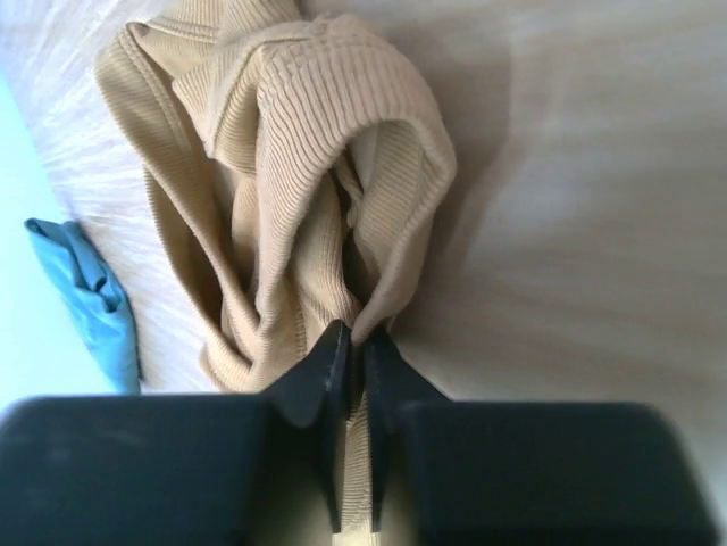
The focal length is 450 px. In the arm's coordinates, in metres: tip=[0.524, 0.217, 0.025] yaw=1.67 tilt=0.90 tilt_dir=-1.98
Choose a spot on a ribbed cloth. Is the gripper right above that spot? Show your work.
Ribbed cloth: pixel (289, 137)
Going straight down, the gripper lands at: (371, 318)
Error right in the picture ≈ 0.003 m
Error up in the picture ≈ 0.065 m
Picture right, in the arm's axes = (cos(yaw), sin(yaw)) = (cos(1.67), sin(1.67)) = (-0.099, 0.995)
Picture up, in the arm's axes = (-sin(yaw), cos(yaw)) = (-0.995, -0.099)
Move = error right * picture right + error up * picture up = 0.003 * (-0.099, 0.995) + 0.065 * (-0.995, -0.099) = (-0.065, -0.003) m
New position = tip + move = (0.524, 0.217) + (-0.065, -0.003) = (0.459, 0.214) m
Length of the move = sqrt((-0.065)^2 + (-0.003)^2) = 0.065 m
Lined up (within 0.02 m)? 0.065 >= 0.02, so no
